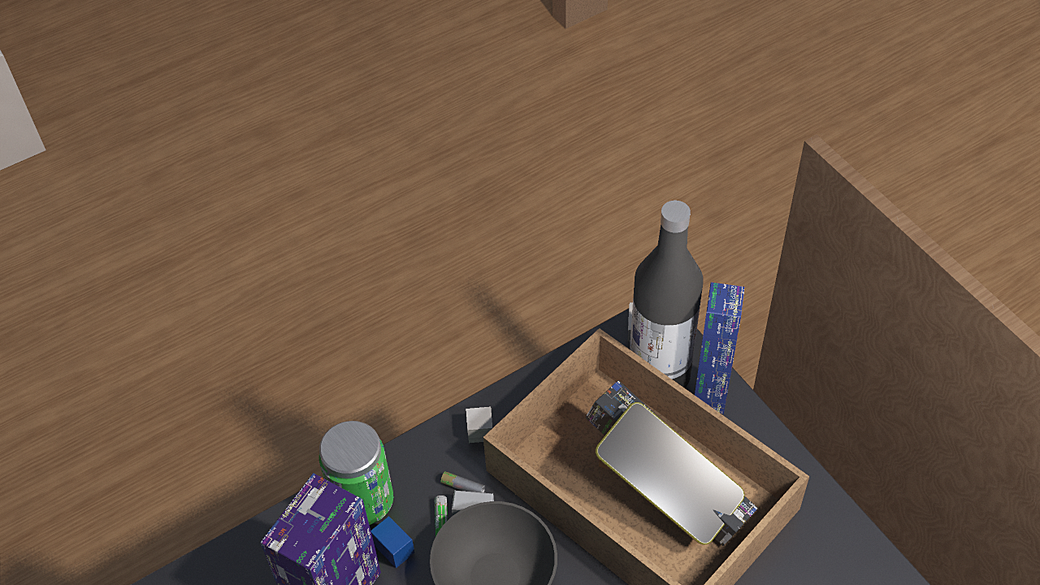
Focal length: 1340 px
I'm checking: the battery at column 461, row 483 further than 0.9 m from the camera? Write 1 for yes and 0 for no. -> 1
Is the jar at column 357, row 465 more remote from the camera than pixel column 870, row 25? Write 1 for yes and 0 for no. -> 0
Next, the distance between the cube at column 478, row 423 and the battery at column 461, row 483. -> Estimated: 0.07 m.
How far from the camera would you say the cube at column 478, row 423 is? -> The cube at column 478, row 423 sits about 1.56 m away.
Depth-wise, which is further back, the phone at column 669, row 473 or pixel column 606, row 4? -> It's pixel column 606, row 4.
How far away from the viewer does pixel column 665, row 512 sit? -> About 1.44 m.
